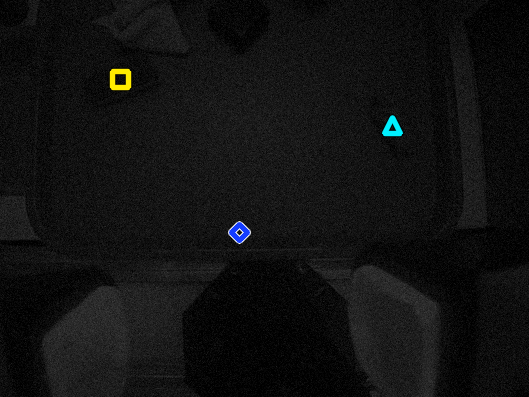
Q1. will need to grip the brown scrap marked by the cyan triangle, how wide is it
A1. 25 mm.

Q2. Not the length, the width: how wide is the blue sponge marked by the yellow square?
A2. 30 mm.

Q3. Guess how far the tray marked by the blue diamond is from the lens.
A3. 277 mm.

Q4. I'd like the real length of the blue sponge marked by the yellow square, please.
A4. 67 mm.

